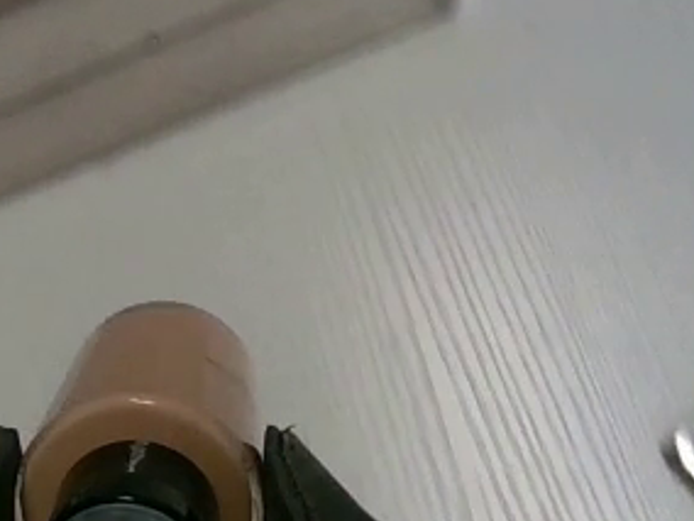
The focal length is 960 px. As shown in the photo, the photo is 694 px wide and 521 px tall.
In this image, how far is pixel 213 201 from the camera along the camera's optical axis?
356mm

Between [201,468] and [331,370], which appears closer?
[201,468]

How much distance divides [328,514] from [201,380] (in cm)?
4.2

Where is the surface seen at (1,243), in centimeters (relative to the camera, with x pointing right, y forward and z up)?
(-13.3, 35.6, 0.7)

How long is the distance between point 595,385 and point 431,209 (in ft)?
0.267

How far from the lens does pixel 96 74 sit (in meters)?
0.373

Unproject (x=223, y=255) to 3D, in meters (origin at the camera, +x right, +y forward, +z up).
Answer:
(-0.045, 0.350, 0.002)

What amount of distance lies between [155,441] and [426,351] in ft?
0.703

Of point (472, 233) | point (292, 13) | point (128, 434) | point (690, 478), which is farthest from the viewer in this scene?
point (292, 13)

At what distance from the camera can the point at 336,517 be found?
105 millimetres

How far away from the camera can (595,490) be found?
12.62 inches

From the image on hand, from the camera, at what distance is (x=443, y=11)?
0.371 meters

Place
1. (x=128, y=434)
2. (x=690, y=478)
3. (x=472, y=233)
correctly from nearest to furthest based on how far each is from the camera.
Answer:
(x=128, y=434) < (x=690, y=478) < (x=472, y=233)

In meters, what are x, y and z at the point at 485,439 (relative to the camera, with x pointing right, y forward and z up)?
(0.045, 0.327, -0.060)

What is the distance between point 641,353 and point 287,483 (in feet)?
0.780

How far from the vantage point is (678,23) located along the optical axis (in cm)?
36.4

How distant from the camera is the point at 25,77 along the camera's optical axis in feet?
1.230

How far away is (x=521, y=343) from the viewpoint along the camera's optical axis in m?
0.335

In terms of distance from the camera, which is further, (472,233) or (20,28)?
(20,28)

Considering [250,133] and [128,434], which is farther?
[250,133]

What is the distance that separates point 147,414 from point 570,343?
0.754ft

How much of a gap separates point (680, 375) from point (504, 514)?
0.073 m

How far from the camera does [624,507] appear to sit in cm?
31.9
